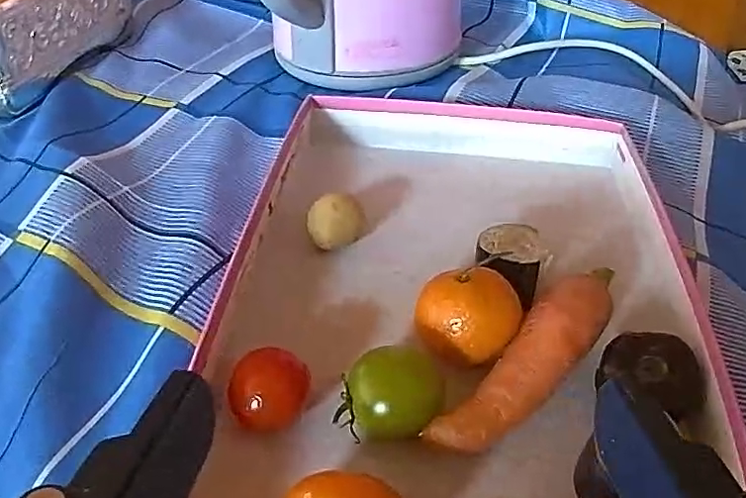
**Question:** Measured side to side, is the green tomato near [394, 388] larger than 50 mm?
**Answer:** no

**Question:** What distance separates the carrot near [569, 317] from the camera? (Unit: mm)
**Answer:** approximately 222 mm

**Question:** How far do you reckon the carrot near [569, 317] is from the red tomato near [267, 392]? (Unit: mm)
**Answer:** approximately 114 mm

